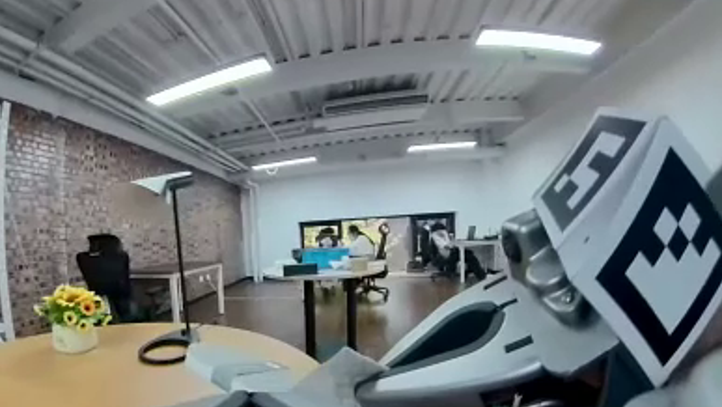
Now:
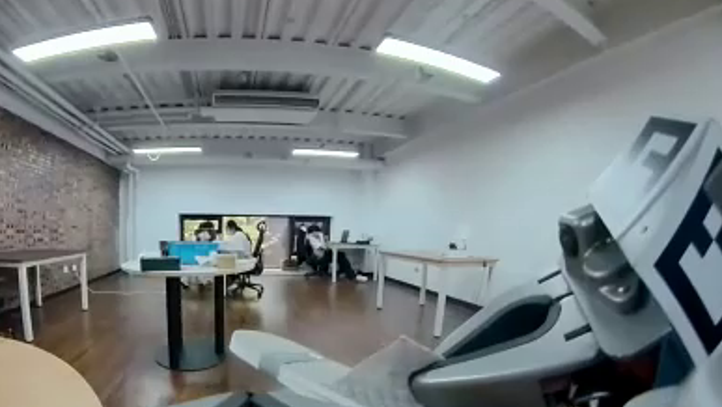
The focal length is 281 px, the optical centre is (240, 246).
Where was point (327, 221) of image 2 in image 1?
[451, 217]
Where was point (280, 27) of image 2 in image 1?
[378, 33]
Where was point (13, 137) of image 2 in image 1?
[150, 168]
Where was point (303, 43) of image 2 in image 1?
[402, 44]
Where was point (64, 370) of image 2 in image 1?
[273, 346]
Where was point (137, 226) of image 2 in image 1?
[259, 237]
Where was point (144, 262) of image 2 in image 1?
[285, 268]
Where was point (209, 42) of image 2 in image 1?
[313, 59]
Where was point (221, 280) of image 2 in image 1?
[351, 283]
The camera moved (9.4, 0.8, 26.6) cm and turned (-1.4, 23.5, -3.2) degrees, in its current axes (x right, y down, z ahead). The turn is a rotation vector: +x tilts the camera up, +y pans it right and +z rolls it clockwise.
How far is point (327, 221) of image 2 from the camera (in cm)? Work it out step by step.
Match in image 1: (451, 217)
Lens distortion: too large to triangulate
Depth ≈ 612.9 cm
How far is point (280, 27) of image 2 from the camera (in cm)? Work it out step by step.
Match in image 1: (378, 33)
Lens distortion: too large to triangulate
Depth ≈ 241.5 cm
